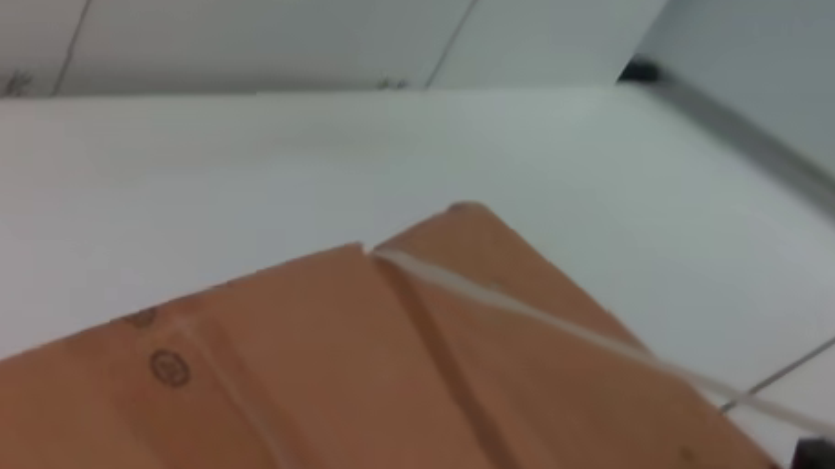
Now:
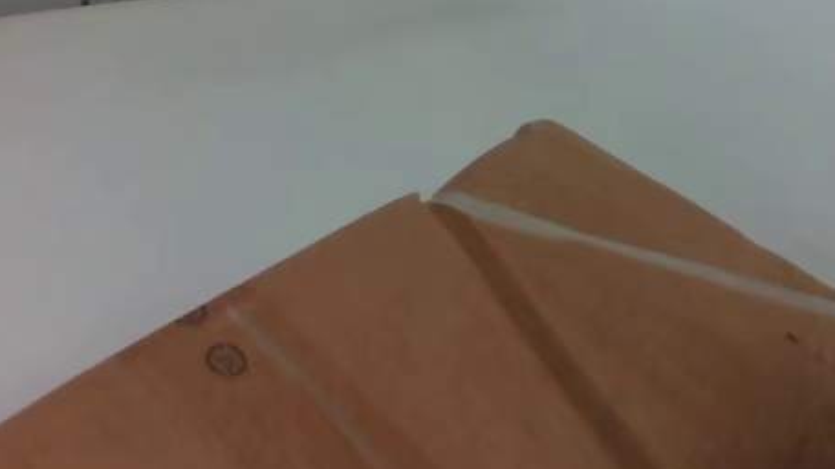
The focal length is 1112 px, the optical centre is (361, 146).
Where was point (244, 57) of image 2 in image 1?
[126, 167]
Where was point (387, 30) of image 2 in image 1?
[267, 154]
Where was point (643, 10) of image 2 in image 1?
[507, 160]
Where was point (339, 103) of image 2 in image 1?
[214, 222]
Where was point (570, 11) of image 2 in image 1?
[440, 154]
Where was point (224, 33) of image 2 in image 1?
[108, 142]
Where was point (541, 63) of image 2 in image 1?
[409, 201]
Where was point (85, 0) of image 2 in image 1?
out of view
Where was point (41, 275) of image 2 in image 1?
out of view
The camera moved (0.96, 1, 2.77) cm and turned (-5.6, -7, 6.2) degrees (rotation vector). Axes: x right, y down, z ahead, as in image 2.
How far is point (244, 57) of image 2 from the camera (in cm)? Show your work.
Match in image 1: (126, 167)
Lens distortion: small
With the camera's turn undone = (126, 167) rotated by (5.6, 7, -6.2) degrees = (262, 76)
Parallax in y = 76 − 57 = 19 px
Pixels from centre = 76 − 146 = -70 px
Depth = (focal length × move down − pixels from centre × move ahead) / parallax = (1112 × 1 − (-70) × 2.77) / 19 = (1112 − (-193.9)) / 19 = 1305.9 / 19 = 68.7 cm
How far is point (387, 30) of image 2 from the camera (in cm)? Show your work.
Match in image 1: (267, 154)
Lens distortion: small
With the camera's turn undone = (267, 154) rotated by (5.6, 7, -6.2) degrees = (398, 48)
Parallax in y = 48 − 30 = 18 px
Pixels from centre = 48 − 146 = -98 px
Depth = (focal length × move down − pixels from centre × move ahead) / parallax = (1112 × 1 − (-98) × 2.77) / 18 = (1112 − (-271.46)) / 18 = 1383.46 / 18 = 76.9 cm
